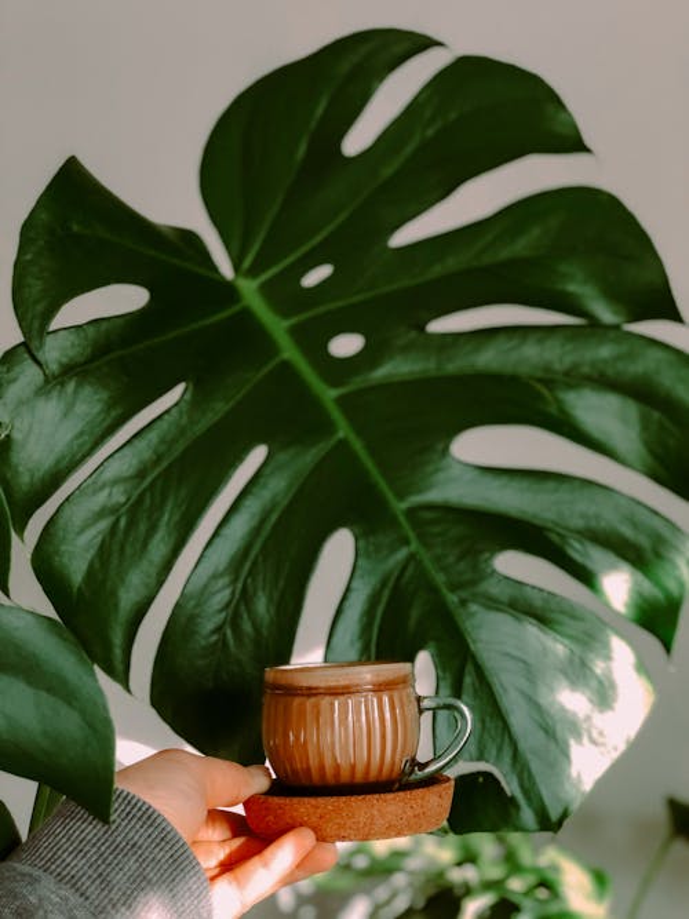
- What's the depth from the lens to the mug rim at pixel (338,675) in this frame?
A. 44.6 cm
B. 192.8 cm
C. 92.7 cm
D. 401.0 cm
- C
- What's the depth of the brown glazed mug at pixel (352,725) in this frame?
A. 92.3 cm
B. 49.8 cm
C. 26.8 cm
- A
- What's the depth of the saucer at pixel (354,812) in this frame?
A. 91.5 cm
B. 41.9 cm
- A
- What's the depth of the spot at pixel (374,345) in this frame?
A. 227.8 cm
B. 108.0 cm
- B
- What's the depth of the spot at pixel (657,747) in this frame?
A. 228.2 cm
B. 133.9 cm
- B
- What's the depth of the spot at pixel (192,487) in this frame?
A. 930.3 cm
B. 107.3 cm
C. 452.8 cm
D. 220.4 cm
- B
